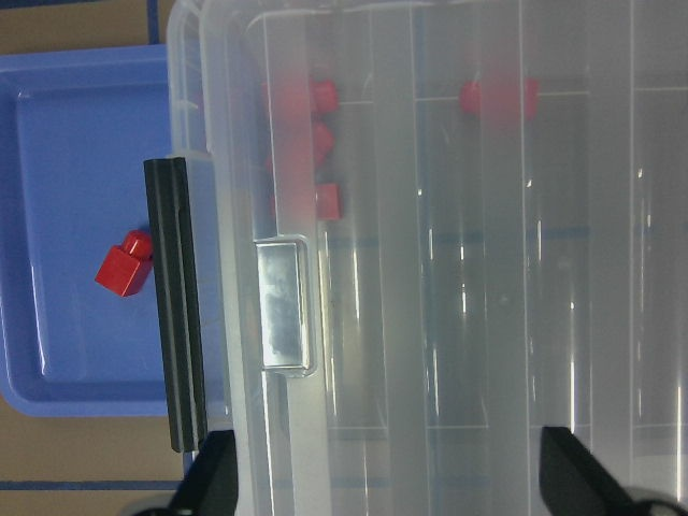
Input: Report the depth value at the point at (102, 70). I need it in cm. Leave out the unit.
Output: 44.5
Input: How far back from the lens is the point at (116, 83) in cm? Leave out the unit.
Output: 45.9
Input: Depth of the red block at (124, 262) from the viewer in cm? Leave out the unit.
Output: 44.9
